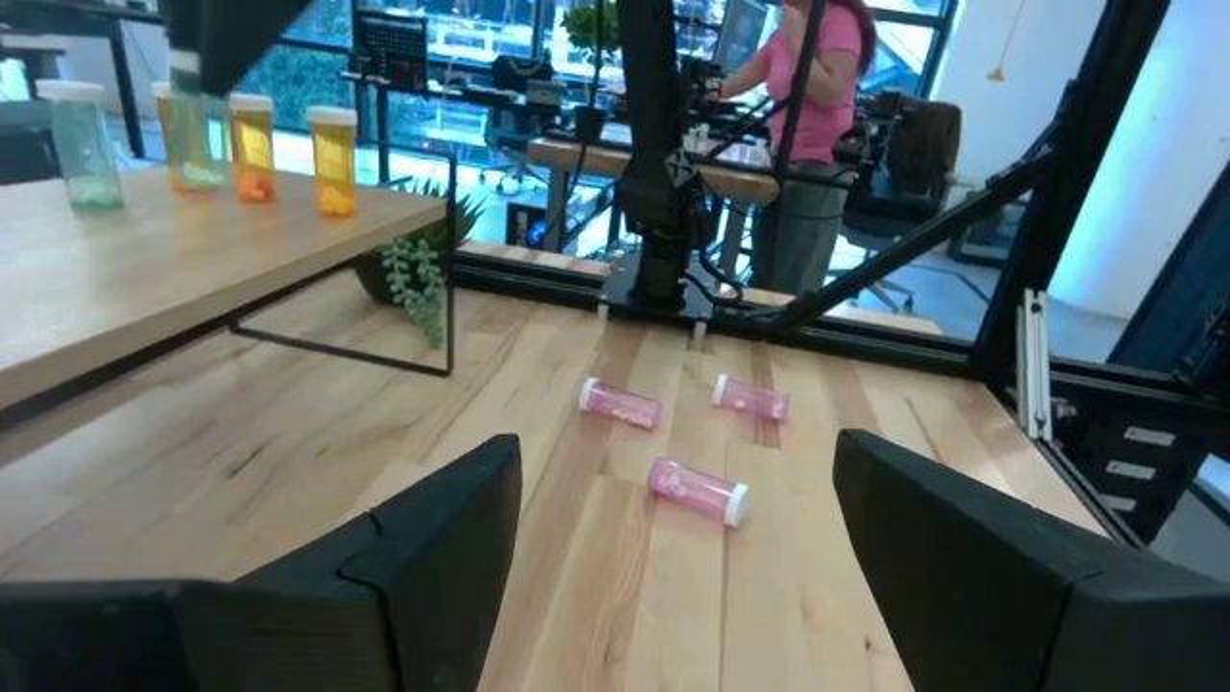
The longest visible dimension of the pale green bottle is 0.063 metres.
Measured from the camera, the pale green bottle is 0.318 metres away.
